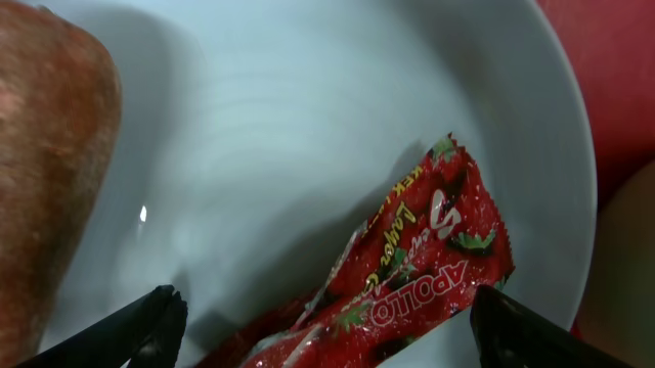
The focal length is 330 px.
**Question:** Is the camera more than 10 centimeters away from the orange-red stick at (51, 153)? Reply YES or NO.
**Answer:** NO

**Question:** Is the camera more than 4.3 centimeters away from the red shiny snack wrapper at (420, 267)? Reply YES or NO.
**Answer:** YES

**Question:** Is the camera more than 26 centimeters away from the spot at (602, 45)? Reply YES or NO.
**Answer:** NO

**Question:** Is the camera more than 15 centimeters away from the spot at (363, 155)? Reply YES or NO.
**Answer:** NO

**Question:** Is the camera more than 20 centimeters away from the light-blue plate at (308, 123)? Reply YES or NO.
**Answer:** NO

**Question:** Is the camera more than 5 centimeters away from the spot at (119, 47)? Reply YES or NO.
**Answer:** YES

